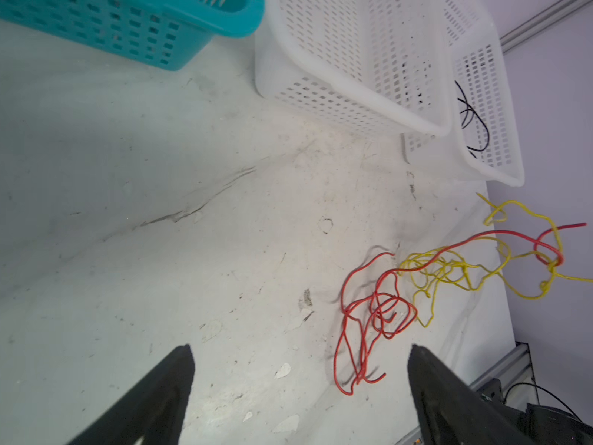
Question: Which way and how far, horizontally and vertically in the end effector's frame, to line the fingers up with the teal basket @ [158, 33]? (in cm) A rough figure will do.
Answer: left 10 cm / up 12 cm

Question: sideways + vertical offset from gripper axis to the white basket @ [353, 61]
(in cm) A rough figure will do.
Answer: right 8 cm / up 12 cm

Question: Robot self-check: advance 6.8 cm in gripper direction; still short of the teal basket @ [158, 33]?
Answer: yes

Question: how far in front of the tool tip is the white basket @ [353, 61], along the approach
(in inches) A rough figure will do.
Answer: 15 in

